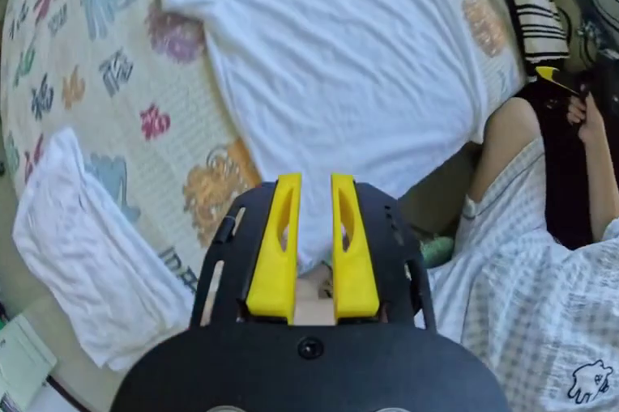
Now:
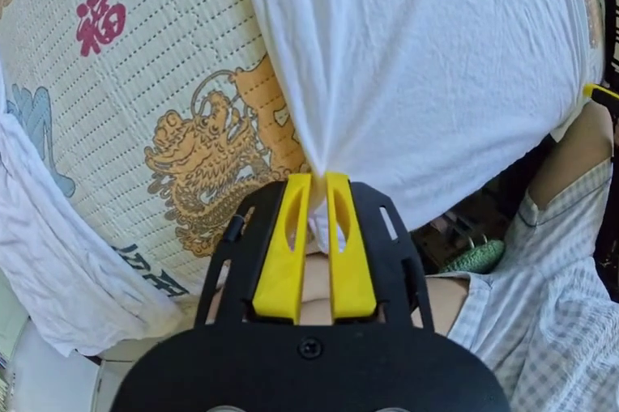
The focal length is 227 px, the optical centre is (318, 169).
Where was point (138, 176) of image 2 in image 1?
[178, 202]
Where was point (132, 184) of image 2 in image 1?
[174, 207]
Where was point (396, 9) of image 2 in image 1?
[298, 98]
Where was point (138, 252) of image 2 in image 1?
[175, 252]
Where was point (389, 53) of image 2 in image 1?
[298, 122]
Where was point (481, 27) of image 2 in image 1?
[357, 88]
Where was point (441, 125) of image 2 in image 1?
[343, 153]
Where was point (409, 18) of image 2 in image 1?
[306, 100]
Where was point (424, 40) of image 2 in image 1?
[317, 109]
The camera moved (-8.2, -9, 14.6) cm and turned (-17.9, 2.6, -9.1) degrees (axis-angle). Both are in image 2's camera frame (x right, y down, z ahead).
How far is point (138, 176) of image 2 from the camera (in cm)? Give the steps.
Same point in image 1: (178, 202)
Lens distortion: too large to triangulate
Estimated depth ≈ 16.0 cm
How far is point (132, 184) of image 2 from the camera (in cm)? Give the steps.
Same point in image 1: (174, 207)
Lens distortion: too large to triangulate
Estimated depth ≈ 16.0 cm
